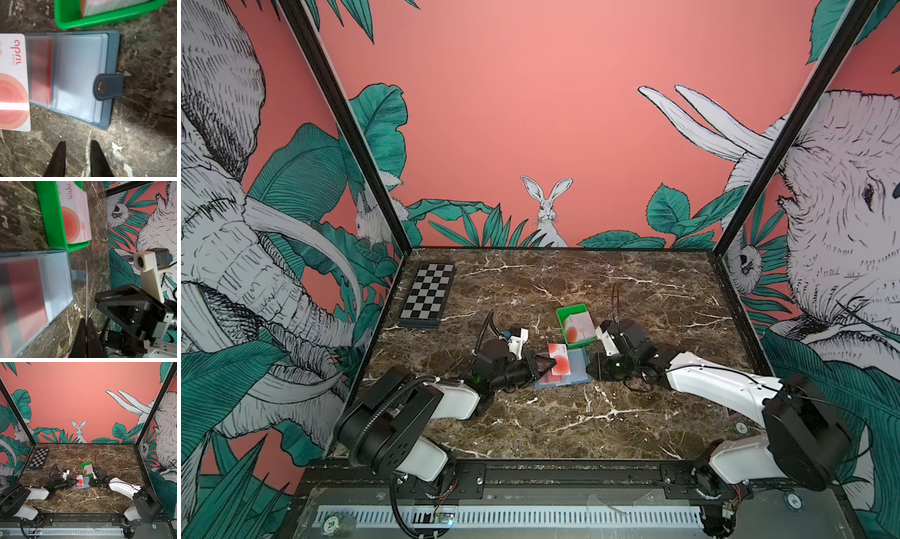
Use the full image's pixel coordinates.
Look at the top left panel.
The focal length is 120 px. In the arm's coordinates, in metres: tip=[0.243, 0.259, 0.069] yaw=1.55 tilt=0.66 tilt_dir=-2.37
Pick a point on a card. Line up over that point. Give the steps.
Card: pixel (1, 77)
Where the gripper would land: (100, 122)
Error right in the picture ≈ -0.059 m
Error up in the picture ≈ 0.050 m
Picture right, in the arm's axes = (cos(yaw), sin(yaw)) = (cos(1.55), sin(1.55)) = (0.021, 1.000)
Picture up, in the arm's axes = (-sin(yaw), cos(yaw)) = (-1.000, 0.021)
Move = error right · picture right + error up · picture up = -0.059 · (0.021, 1.000) + 0.050 · (-1.000, 0.021) = (-0.051, -0.058) m
Goal = tip + move = (0.243, 0.259) + (-0.051, -0.058) = (0.192, 0.201) m
Length of the move = √((-0.051)² + (-0.058)²) = 0.077 m
Already lined up (within 0.02 m)? 0.077 ≥ 0.02, so no
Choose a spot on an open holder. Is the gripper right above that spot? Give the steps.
Open holder: pixel (77, 77)
Where the gripper would land: (100, 122)
Error right in the picture ≈ -0.028 m
Error up in the picture ≈ 0.048 m
Picture right, in the arm's axes = (cos(yaw), sin(yaw)) = (cos(1.55), sin(1.55)) = (0.021, 1.000)
Picture up, in the arm's axes = (-sin(yaw), cos(yaw)) = (-1.000, 0.021)
Move = error right · picture right + error up · picture up = -0.028 · (0.021, 1.000) + 0.048 · (-1.000, 0.021) = (-0.049, -0.027) m
Goal = tip + move = (0.243, 0.259) + (-0.049, -0.027) = (0.194, 0.232) m
Length of the move = √((-0.049)² + (-0.027)²) = 0.056 m
Lined up (within 0.02 m)? 0.056 ≥ 0.02, so no
